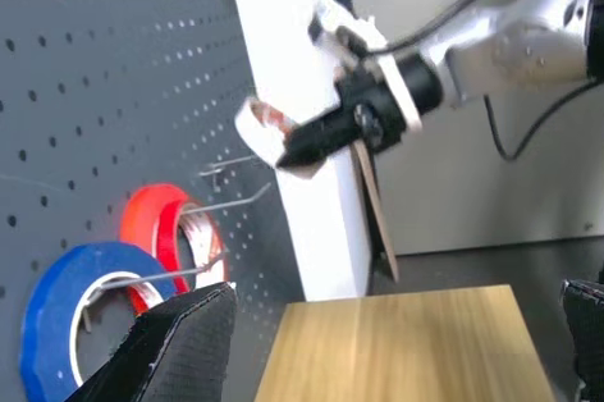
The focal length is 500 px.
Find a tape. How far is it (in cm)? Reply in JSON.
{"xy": [50, 373], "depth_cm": 23.0}
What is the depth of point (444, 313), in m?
0.56
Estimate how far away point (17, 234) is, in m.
0.24
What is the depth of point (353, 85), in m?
0.38
